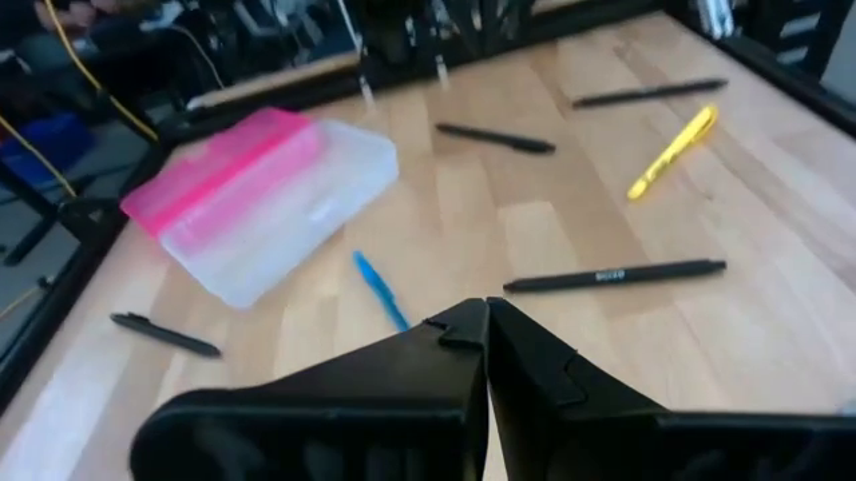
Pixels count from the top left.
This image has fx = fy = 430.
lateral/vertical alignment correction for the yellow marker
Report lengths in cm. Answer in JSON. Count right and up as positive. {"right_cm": 22.3, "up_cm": 2.6}
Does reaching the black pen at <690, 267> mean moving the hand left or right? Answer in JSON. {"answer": "right"}
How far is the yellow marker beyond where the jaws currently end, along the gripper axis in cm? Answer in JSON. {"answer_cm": 29.4}
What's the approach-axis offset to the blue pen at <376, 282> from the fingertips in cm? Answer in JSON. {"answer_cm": 21.8}
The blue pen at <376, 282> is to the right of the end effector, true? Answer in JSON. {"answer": false}
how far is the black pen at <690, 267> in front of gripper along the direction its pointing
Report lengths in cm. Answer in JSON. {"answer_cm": 16.8}
